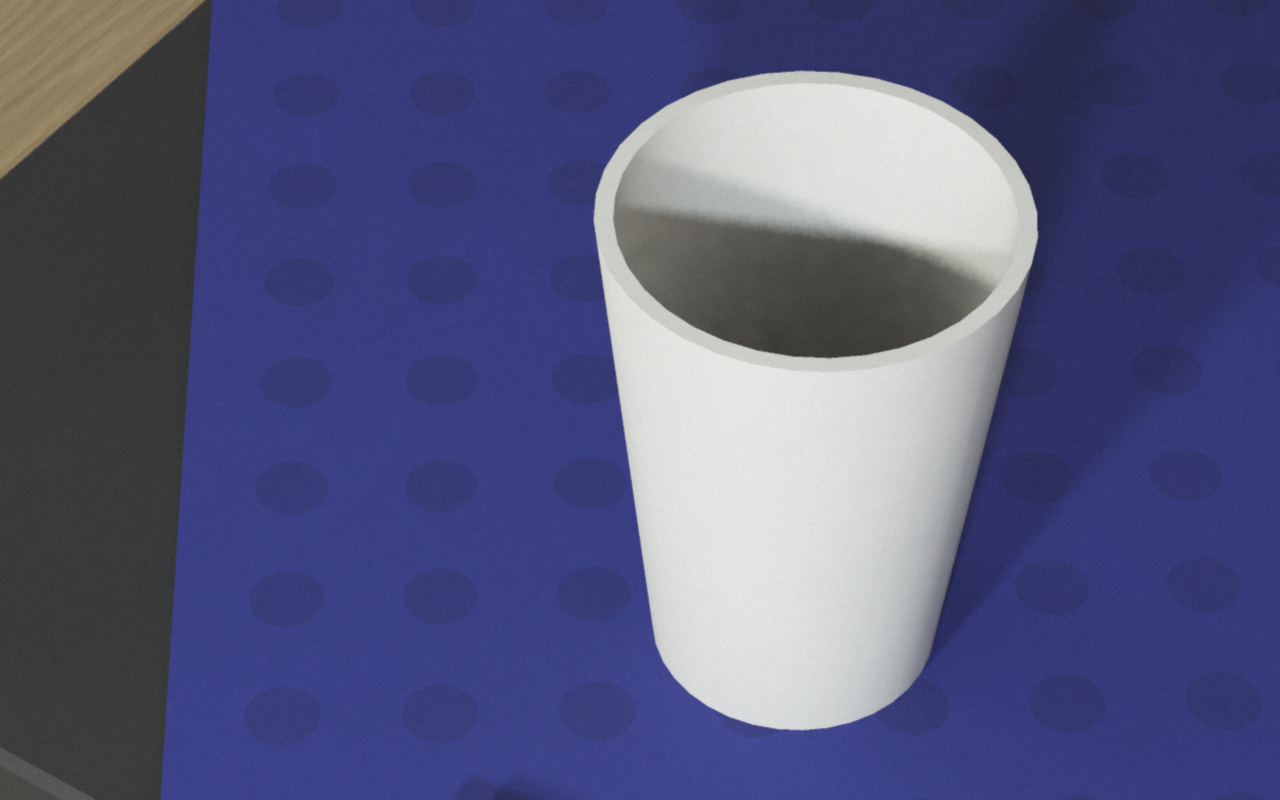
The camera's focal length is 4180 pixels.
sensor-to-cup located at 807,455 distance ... 649 mm
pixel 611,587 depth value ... 731 mm
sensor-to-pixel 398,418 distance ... 760 mm
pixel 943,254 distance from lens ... 688 mm
